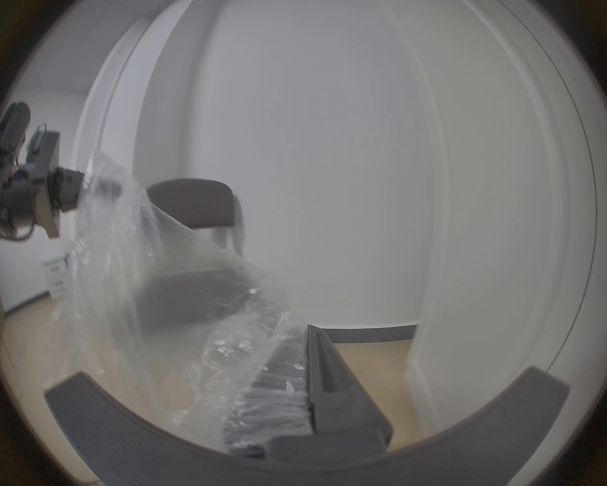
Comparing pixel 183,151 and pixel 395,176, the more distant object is pixel 183,151.
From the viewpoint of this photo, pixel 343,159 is 58 cm away.
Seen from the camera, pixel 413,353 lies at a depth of 43 cm.
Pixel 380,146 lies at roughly 54 cm from the camera.
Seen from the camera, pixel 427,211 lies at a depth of 56 cm.
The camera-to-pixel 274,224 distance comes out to 67 cm.
